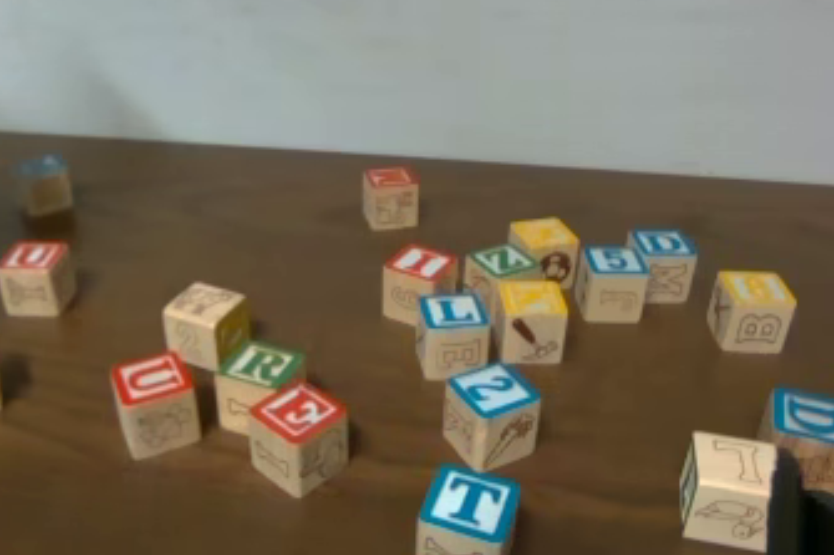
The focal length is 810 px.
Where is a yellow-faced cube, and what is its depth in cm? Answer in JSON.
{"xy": [750, 299], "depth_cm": 39.5}
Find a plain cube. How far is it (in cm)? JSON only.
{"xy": [728, 466], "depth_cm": 29.8}
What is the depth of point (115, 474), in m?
0.339
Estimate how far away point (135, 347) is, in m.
0.416
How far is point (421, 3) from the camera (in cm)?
56.7
